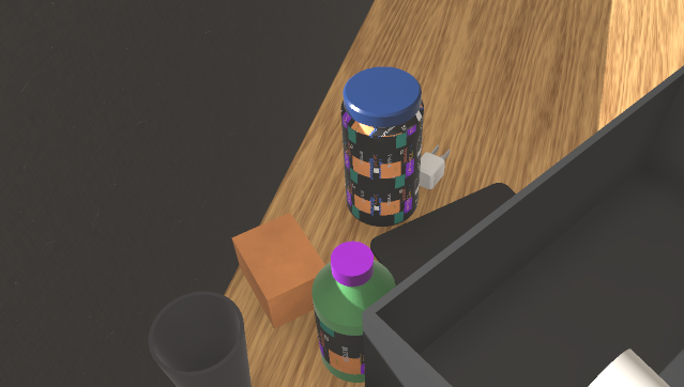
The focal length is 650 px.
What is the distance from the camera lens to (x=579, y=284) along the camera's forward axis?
0.577m

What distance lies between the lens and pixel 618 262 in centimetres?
59.1

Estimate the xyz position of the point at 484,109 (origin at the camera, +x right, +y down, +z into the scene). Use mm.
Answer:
(160, -94, 741)

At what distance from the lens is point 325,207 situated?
65.4cm

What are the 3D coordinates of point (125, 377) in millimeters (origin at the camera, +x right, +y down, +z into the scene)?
(-366, 312, 1083)

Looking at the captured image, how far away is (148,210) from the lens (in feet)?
3.439

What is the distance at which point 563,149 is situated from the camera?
693 mm

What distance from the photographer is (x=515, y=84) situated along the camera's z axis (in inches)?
30.17

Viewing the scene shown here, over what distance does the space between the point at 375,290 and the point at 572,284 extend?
0.214 meters

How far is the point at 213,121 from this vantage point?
1213mm

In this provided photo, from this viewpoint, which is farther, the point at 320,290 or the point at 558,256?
the point at 558,256

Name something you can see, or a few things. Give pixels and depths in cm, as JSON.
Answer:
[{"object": "jar", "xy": [382, 144], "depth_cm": 54.6}, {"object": "cup", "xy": [200, 345], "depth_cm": 50.6}, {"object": "block", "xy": [279, 267], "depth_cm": 55.1}]

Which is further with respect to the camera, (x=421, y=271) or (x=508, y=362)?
(x=508, y=362)

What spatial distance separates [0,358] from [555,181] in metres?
0.676

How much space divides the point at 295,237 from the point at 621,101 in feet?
1.361

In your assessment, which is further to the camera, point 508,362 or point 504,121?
point 504,121

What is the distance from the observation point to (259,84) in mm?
1389

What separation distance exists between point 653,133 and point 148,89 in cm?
69.4
